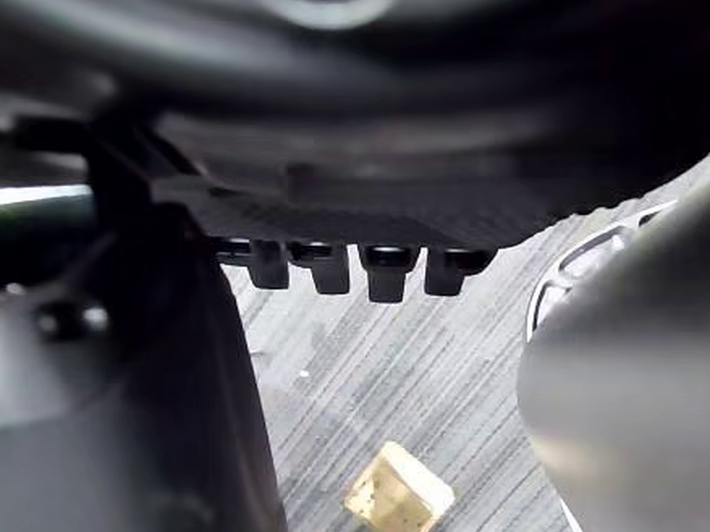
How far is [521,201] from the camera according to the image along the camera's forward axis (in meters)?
0.066

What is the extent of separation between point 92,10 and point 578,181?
5.3 cm

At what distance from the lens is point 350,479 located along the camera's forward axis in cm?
65.2

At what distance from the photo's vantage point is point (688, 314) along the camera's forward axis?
0.100 meters

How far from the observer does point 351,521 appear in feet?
2.119

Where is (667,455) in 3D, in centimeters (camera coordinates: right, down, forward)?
(6.7, 4.0, 9.6)

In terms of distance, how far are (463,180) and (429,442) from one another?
2.006 ft

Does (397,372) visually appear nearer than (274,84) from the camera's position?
No

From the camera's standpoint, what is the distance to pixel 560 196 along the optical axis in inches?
2.51

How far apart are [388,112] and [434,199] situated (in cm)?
1.7

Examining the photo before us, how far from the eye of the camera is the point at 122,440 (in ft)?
0.162

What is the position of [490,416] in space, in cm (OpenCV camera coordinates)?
(17.2, 19.0, 59.0)

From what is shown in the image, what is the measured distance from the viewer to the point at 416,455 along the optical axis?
623mm

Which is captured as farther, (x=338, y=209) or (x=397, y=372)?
(x=397, y=372)

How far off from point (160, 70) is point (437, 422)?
0.621m

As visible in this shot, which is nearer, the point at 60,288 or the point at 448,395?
the point at 60,288

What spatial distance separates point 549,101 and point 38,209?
0.171ft

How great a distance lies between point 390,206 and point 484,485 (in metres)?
0.615

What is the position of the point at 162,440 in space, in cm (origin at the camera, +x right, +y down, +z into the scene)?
(-2.0, 1.9, 5.3)

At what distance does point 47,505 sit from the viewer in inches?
1.87

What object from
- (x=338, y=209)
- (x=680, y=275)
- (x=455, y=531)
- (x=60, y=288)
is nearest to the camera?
(x=60, y=288)

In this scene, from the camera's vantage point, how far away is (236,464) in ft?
0.209

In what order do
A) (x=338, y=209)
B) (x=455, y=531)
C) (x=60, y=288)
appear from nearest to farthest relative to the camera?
(x=60, y=288) < (x=338, y=209) < (x=455, y=531)
